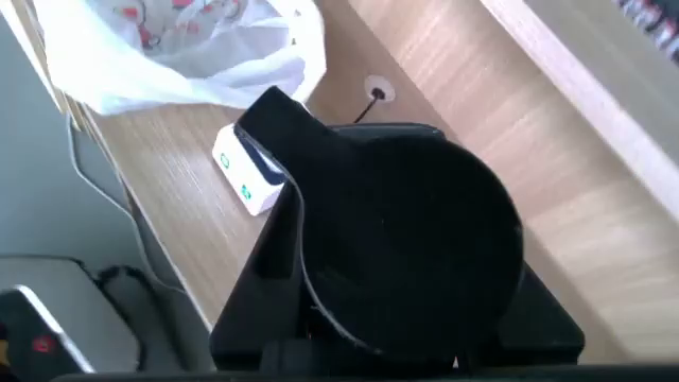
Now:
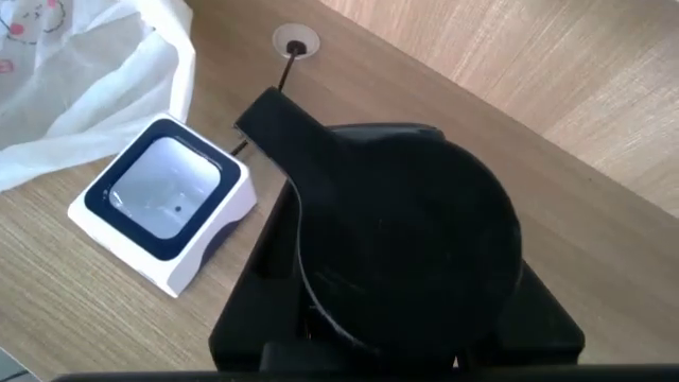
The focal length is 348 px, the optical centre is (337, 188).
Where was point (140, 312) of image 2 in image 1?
[227, 216]
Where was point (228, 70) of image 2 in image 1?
[330, 89]
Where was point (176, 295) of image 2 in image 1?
[255, 214]
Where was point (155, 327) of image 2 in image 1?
[233, 229]
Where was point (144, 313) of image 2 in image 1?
[229, 218]
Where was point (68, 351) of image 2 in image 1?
[176, 220]
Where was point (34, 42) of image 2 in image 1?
[216, 21]
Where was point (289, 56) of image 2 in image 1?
[373, 98]
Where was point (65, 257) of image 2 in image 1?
[191, 161]
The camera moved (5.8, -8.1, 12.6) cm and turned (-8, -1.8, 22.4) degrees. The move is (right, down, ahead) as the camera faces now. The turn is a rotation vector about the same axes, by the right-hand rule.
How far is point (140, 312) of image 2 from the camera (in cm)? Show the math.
Match in image 1: (227, 216)
Lens distortion: small
Without the rotation = (227, 216) rotated by (8, 1.8, -22.4) degrees = (249, 206)
Shift in x = 249 - 140 = 109 px
Pixels from centre = 249 - 337 = -88 px
Depth = (focal length × move right - pixels from centre × move ahead) / shift = (348 × 5.8 - (-88) × 12.6) / 109 = (2018.4 - (-1108.8)) / 109 = 3127.2 / 109 = 28.7 cm
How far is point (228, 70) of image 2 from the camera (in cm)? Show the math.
Match in image 1: (330, 89)
Lens distortion: small
Without the rotation = (330, 89) rotated by (8, 1.8, -22.4) degrees = (292, 44)
Shift in x = 292 - 228 = 64 px
Pixels from centre = 292 - 337 = -45 px
Depth = (focal length × move right - pixels from centre × move ahead) / shift = (348 × 5.8 - (-45) × 12.6) / 64 = (2018.4 - (-567)) / 64 = 2585.4 / 64 = 40.4 cm
